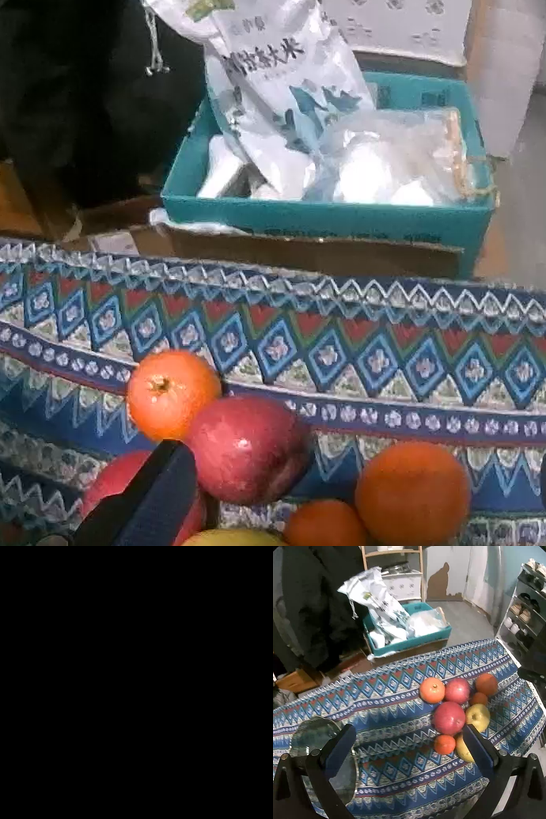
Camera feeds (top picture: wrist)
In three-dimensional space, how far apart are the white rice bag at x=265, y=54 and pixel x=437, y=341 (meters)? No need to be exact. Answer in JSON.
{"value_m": 0.38}
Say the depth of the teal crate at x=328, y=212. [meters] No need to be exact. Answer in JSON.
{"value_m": 0.49}
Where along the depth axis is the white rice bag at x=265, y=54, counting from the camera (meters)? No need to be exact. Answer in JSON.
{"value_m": 0.53}
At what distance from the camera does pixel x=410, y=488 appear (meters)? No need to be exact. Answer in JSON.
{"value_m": 0.24}
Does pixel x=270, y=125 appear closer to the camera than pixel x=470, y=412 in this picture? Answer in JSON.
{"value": false}
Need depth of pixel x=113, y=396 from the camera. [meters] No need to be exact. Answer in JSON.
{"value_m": 0.35}
